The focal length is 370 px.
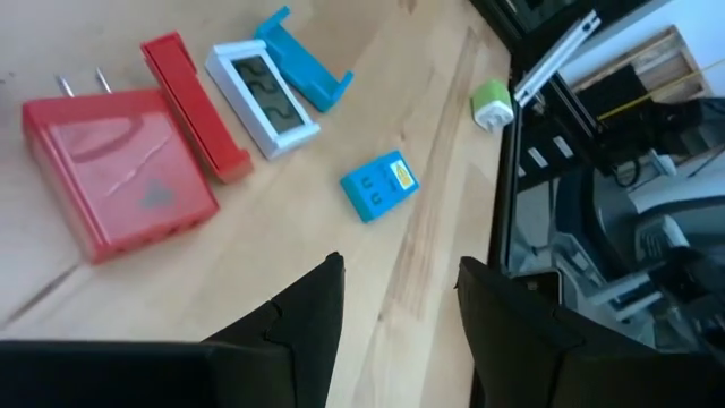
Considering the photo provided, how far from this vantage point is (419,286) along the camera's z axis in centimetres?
24.9

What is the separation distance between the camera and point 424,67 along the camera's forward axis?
0.361 metres

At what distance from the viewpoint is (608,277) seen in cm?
138.1

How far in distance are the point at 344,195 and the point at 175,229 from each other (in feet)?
0.361

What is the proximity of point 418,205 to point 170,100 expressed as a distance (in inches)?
7.10

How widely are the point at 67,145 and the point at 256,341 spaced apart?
4.38 inches

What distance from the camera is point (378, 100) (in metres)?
0.292

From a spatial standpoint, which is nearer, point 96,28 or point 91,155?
point 91,155

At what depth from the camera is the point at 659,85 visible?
9.353 ft

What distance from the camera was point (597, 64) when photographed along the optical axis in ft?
9.655

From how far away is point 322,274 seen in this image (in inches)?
3.54

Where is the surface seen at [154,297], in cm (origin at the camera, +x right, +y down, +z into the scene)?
(-8.5, 3.6, 14.6)

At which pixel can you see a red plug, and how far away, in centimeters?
(119, 186), 12.7 centimeters

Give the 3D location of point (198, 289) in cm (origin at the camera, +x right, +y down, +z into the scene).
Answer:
(-7.2, 3.5, 15.8)

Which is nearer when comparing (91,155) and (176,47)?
(91,155)

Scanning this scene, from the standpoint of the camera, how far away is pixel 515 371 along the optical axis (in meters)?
0.072

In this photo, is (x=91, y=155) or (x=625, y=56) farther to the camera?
(x=625, y=56)

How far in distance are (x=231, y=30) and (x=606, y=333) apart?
238mm
